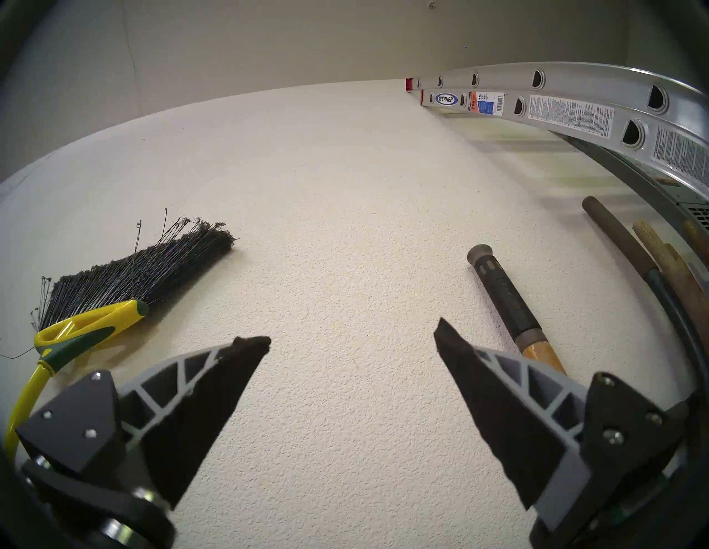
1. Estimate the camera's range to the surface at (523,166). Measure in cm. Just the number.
68.0
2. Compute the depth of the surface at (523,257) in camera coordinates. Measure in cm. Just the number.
43.3
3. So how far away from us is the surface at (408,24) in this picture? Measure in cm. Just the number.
150.5
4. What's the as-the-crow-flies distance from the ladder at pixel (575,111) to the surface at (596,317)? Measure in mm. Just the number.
345
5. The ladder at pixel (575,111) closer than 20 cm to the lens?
no
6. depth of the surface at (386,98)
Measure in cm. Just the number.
131.7
